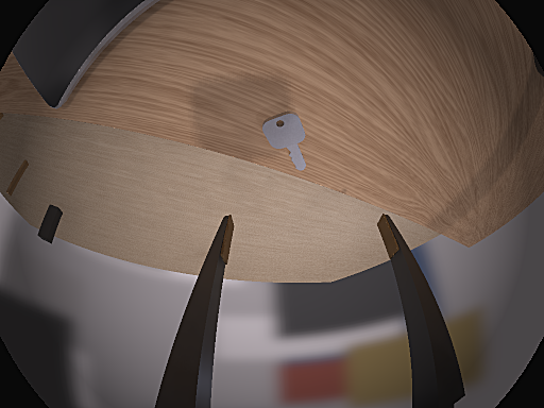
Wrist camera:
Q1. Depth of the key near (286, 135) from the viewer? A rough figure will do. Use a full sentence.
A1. From the viewpoint of this photo, the key near (286, 135) is 9cm away.

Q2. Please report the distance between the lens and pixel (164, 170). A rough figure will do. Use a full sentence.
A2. Pixel (164, 170) sits 110cm from the camera.

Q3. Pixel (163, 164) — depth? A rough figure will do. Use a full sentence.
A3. Along the camera's viewing axis, pixel (163, 164) is 106cm out.

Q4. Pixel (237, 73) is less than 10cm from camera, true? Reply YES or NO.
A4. YES.

